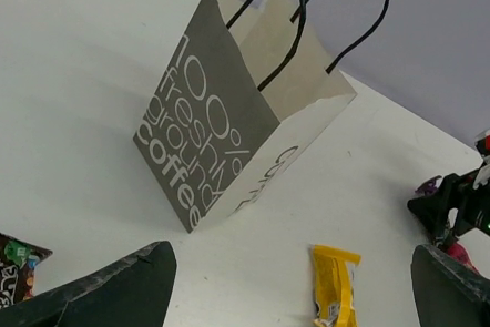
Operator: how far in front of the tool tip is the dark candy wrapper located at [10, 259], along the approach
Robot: 4.1 in
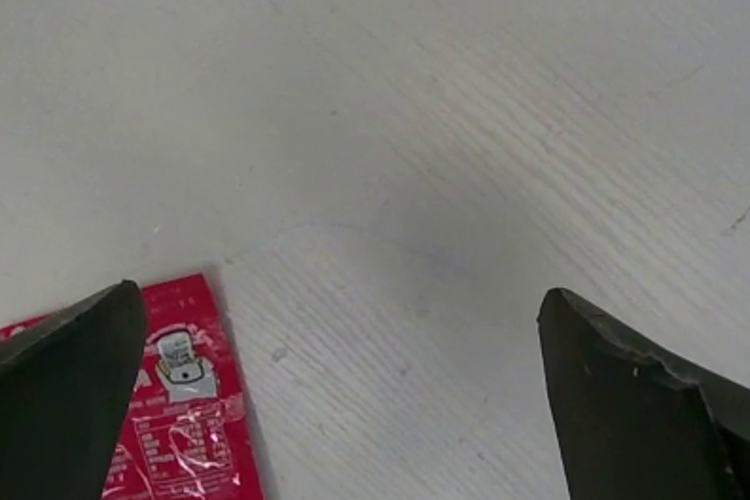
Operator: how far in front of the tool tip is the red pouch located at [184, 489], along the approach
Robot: 0.6 in
